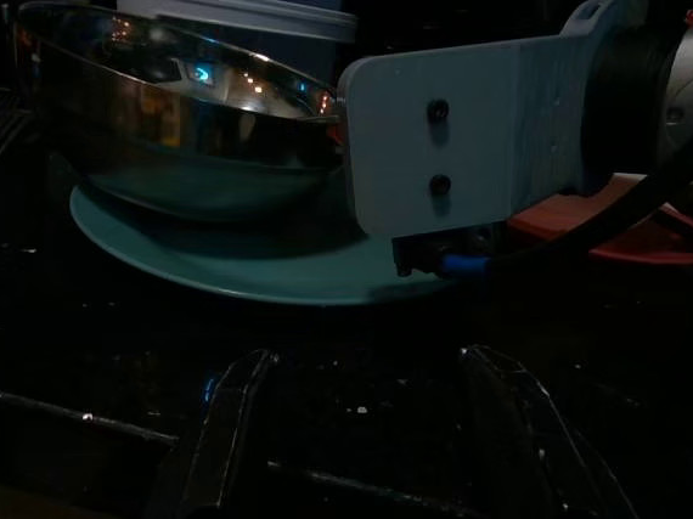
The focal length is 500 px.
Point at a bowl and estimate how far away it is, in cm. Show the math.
Location: (176, 111)
Endpoints: (21, 69), (326, 172)
Size in pixels = sqrt((326 - 21)^2 + (172 - 69)^2) = 322 px
Actual size ≈ 13.2 cm
Distance = focal length * actual size / size in pixels = 500 * 13.2 / 322 = 20.5 cm
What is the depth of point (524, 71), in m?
0.128
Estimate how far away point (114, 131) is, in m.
0.195
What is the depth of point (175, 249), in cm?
23.4
